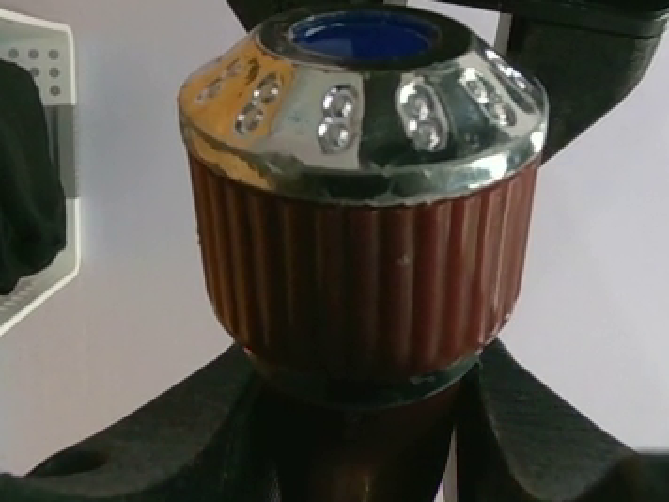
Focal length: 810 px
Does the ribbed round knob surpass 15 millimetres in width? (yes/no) Yes
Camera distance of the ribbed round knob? Roughly 73 millimetres
